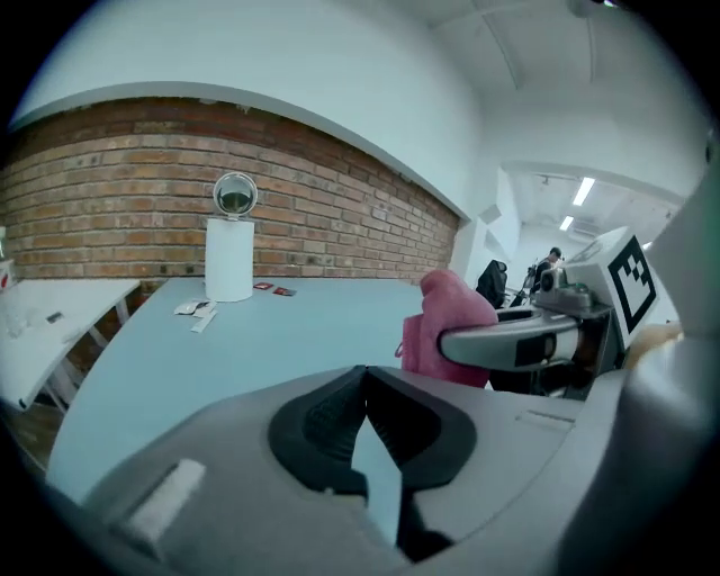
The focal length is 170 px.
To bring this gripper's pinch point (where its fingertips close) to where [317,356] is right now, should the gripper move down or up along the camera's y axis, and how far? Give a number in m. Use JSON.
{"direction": "down", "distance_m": 0.079}

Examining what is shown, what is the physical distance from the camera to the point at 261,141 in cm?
48.6

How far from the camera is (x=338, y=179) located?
2.401 ft

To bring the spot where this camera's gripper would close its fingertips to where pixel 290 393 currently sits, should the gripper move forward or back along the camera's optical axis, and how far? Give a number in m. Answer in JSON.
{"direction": "back", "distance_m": 0.042}

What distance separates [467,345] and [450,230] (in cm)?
170.2

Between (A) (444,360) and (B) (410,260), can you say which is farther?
(B) (410,260)

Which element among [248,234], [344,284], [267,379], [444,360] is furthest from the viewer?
[344,284]

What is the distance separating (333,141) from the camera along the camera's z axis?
0.652 m

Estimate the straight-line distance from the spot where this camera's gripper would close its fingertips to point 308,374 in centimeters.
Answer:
18.1

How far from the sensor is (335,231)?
0.806 metres

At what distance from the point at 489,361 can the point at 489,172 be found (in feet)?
6.671

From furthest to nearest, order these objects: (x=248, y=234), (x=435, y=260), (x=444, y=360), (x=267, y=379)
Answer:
(x=435, y=260) → (x=248, y=234) → (x=267, y=379) → (x=444, y=360)

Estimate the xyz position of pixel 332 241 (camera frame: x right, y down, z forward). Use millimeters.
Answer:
(-151, -200, 812)

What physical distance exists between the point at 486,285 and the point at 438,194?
182.4 cm

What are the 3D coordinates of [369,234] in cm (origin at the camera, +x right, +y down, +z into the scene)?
(3.5, -26.9, 93.7)

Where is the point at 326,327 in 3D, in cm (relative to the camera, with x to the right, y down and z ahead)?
(-8.6, 10.8, 38.6)

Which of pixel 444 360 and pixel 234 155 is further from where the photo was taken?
pixel 234 155

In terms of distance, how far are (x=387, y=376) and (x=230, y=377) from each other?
9.46 inches

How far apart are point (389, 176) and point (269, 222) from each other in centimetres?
72.3

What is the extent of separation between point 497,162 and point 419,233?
124.6 centimetres

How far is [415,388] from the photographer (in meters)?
0.074

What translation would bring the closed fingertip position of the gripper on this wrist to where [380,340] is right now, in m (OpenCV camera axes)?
(0.032, 0.081, 0.267)

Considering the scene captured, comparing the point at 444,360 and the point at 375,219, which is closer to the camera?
the point at 444,360

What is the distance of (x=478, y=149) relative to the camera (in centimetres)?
130.0

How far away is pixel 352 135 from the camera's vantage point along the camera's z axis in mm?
593

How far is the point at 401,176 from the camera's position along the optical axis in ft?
3.139

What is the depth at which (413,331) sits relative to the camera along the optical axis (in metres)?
0.147
